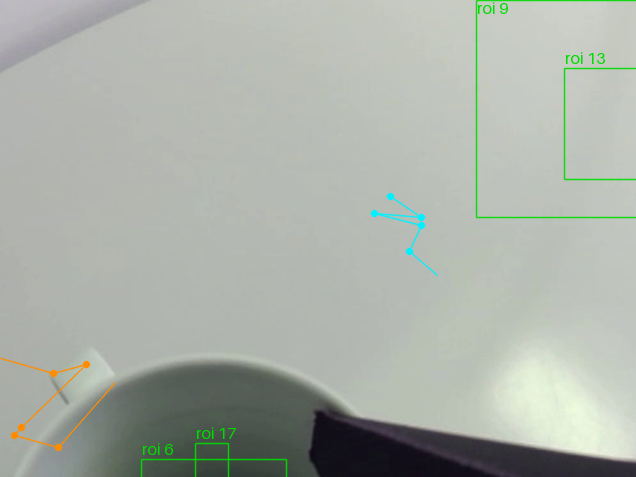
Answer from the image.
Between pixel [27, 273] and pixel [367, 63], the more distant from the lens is pixel [367, 63].
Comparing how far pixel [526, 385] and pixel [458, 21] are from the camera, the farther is pixel [458, 21].
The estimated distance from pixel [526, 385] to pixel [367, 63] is 23.6 cm.
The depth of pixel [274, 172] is 30.8 cm.
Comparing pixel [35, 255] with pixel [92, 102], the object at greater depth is pixel [92, 102].
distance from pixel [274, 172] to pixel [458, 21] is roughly 22.7 cm
